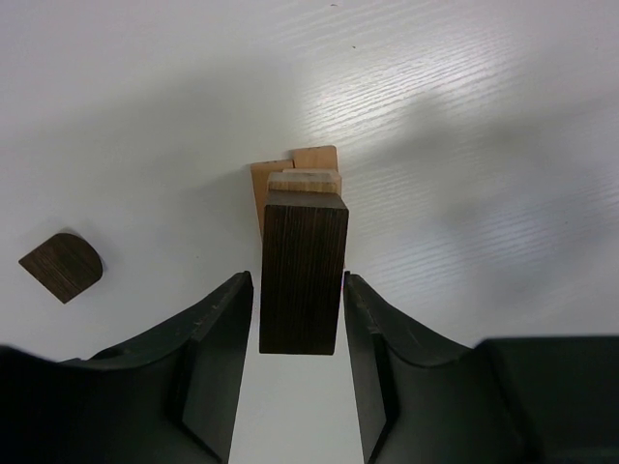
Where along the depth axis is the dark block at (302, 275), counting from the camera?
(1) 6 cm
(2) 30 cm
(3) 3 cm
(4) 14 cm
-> 4
